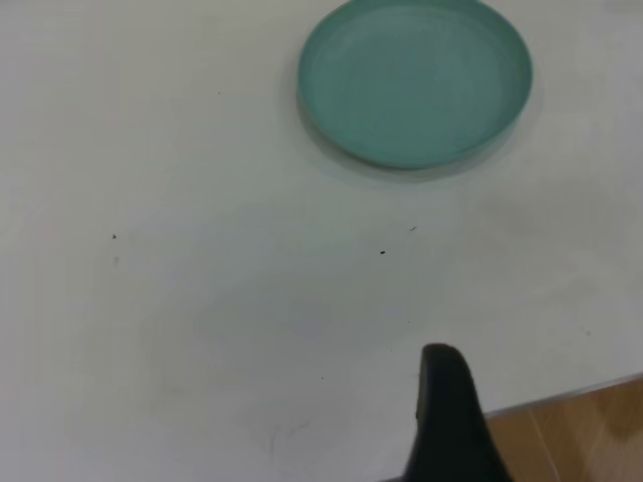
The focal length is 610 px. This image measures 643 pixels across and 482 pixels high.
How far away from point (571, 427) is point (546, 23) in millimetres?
360

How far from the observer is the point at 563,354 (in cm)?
42.9

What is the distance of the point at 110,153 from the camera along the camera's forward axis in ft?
1.709

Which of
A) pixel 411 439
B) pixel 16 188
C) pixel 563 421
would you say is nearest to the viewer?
pixel 411 439

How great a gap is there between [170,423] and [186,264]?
0.389 ft

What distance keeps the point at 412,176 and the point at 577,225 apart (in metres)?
0.131

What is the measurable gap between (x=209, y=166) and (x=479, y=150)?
22.3 centimetres

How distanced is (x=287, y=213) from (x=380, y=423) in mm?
177

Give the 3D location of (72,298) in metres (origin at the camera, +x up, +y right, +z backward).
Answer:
(-0.038, -0.191, -0.463)

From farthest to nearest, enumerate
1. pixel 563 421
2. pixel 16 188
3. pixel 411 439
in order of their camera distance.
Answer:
1. pixel 16 188
2. pixel 563 421
3. pixel 411 439

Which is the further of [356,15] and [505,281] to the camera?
[356,15]

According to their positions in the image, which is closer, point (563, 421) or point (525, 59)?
point (563, 421)

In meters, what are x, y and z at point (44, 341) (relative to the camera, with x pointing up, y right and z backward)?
(-0.068, -0.205, -0.449)

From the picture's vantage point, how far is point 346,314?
1.472 ft

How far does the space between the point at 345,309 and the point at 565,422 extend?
165 millimetres

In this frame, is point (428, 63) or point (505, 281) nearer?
point (505, 281)

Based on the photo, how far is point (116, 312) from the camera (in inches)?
18.00

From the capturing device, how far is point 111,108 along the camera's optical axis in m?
0.542

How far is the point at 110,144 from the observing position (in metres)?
0.525

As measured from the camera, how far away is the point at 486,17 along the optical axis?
54.6cm

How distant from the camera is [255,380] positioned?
43.0cm

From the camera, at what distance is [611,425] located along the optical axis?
0.410 meters

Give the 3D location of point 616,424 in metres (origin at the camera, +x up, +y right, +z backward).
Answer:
(-0.116, 0.190, -0.410)
